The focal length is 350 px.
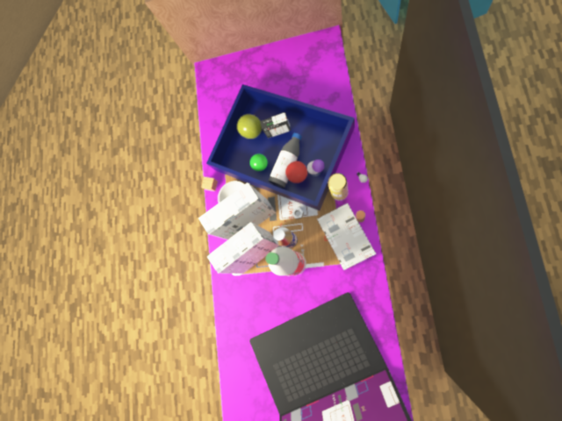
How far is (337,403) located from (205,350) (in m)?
1.13

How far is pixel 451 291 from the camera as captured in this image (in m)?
1.27

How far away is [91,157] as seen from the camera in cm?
231.0

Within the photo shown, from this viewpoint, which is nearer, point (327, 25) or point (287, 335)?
point (287, 335)

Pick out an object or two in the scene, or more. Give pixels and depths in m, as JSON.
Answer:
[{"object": "laptop", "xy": [327, 367], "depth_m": 1.017}, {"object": "bottle", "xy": [285, 160], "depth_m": 1.114}, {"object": "box", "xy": [237, 212], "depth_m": 0.951}]

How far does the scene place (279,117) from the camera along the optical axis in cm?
112.4

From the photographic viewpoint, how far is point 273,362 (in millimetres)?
1054

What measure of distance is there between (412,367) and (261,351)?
97.9cm

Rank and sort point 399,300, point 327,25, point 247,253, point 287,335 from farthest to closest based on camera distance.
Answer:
point 399,300, point 327,25, point 287,335, point 247,253

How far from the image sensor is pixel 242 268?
3.527 ft

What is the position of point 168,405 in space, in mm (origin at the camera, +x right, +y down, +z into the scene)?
(-613, 1061, 1895)

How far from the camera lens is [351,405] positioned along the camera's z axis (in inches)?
36.33

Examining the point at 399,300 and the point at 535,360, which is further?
the point at 399,300

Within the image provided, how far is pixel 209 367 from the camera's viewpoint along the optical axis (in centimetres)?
188.6

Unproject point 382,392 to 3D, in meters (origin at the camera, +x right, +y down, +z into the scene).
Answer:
(0.265, 0.476, 0.912)

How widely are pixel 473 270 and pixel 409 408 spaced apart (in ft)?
1.39

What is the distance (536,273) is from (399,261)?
1.14 m

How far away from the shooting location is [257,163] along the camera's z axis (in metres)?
1.14
